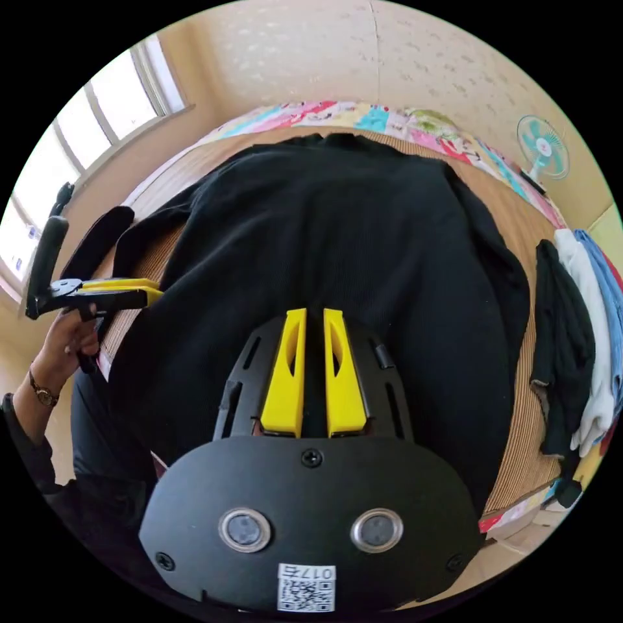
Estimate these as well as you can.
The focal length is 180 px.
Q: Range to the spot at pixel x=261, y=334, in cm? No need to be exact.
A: 10 centimetres
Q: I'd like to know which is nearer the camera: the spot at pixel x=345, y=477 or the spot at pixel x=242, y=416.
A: The spot at pixel x=345, y=477
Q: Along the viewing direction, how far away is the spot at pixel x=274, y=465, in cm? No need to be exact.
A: 4 centimetres
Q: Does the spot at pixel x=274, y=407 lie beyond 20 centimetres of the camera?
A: Nope
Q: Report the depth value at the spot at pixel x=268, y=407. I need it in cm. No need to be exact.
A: 6 centimetres
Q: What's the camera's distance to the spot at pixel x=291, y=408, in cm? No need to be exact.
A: 6 centimetres
